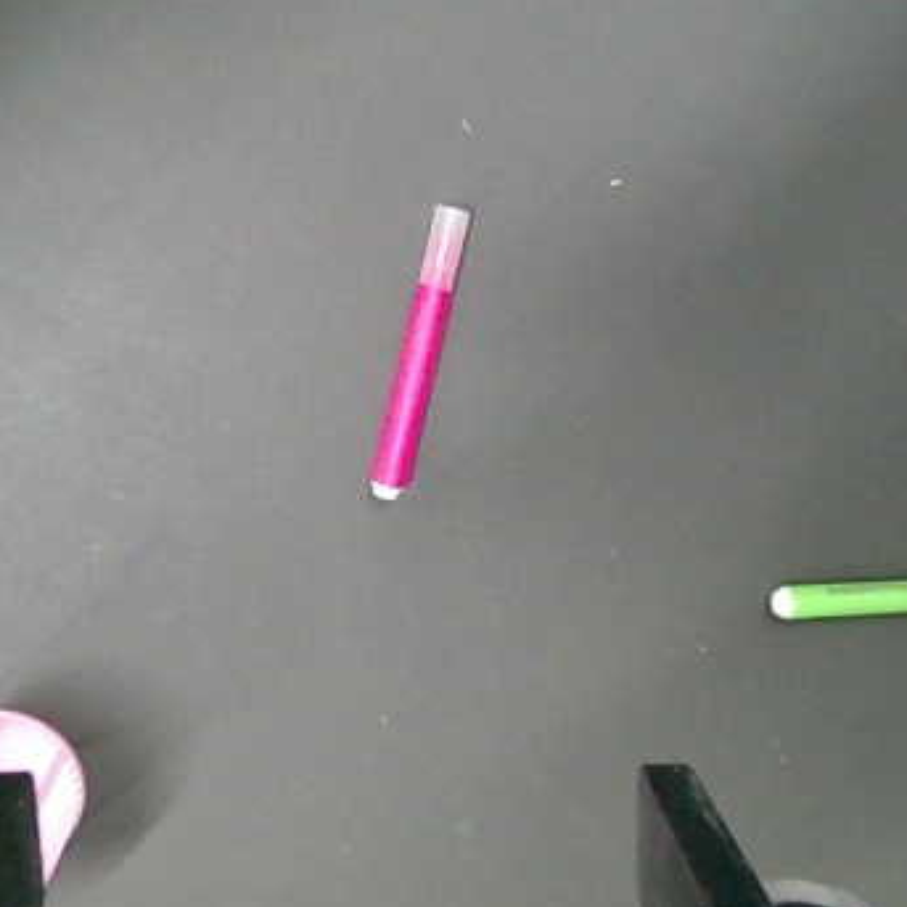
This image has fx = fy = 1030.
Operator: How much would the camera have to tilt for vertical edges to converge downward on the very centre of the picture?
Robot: 12 degrees
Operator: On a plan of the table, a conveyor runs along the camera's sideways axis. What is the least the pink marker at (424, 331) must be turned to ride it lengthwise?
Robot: 76 degrees
